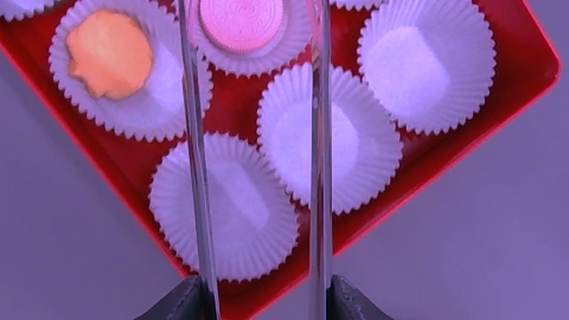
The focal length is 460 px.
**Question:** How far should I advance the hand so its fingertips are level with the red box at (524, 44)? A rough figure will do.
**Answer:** 13 cm.

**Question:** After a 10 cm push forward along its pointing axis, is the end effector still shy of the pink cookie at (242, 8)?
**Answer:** Yes.

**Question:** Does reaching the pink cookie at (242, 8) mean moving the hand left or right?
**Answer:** Left.

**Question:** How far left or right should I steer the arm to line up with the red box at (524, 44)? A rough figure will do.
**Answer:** 12 cm to the right.

